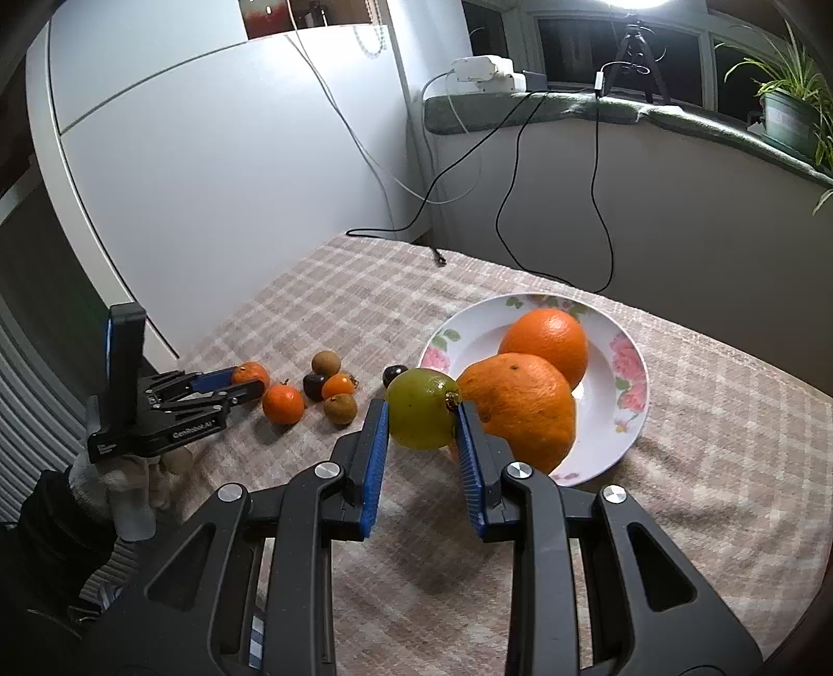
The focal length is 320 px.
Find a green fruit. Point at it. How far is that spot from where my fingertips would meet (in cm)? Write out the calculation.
Where the fingertips would meet: at (421, 417), depth: about 12.9 cm
Green fruit: at (420, 418), depth: about 11.5 cm
Ahead = object depth - fingertip depth = 11.5 - 12.9 = -1.4 cm
Right of the fingertips: about 0.0 cm
Down from the fingertips: about -0.3 cm
Total distance = sqrt(ahead^2 + right^2 + down^2) = sqrt((-1.4)^2 + 0.0^2 + (-0.3)^2) = 1.4 cm
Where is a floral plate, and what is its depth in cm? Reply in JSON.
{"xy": [611, 395], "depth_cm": 20.4}
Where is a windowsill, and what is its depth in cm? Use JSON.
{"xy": [481, 111], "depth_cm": 48.1}
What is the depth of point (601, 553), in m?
0.052
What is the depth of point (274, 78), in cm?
34.9
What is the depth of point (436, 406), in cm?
11.6
